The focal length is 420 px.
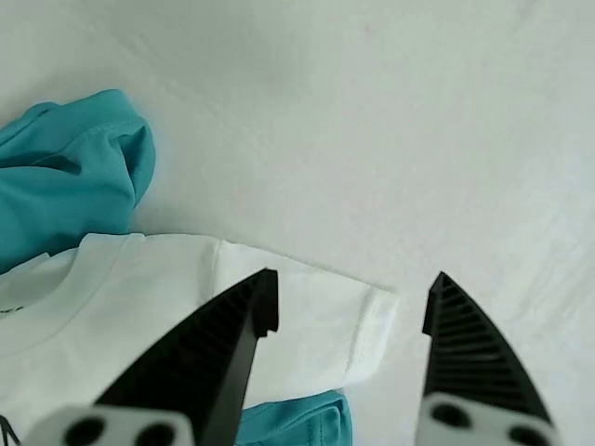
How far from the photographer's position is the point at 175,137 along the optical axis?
0.793ft

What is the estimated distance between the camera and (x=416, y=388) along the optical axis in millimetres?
242

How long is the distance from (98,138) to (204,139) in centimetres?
5.6

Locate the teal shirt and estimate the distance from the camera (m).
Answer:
(65,176), 0.209 m

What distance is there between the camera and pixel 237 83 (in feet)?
0.783

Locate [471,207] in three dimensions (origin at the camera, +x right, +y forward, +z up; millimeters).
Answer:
(97, 235, 9)

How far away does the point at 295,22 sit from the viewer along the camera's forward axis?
23.5cm

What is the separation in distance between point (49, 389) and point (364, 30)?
24.2cm

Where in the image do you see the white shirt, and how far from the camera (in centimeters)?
(139, 308), 21.0 centimeters

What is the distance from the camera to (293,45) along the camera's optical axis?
236 millimetres

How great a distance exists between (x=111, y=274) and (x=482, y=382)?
18.1 cm

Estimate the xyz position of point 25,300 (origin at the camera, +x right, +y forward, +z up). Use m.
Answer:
(-0.132, 0.204, -0.037)

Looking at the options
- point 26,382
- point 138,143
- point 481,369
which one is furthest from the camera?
point 138,143

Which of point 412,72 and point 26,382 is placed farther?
point 412,72

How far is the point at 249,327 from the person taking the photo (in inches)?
4.35

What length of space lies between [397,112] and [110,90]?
0.156 m

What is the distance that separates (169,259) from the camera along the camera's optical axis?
222mm

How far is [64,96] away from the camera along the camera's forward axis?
0.244 meters

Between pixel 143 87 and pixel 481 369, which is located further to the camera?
pixel 143 87
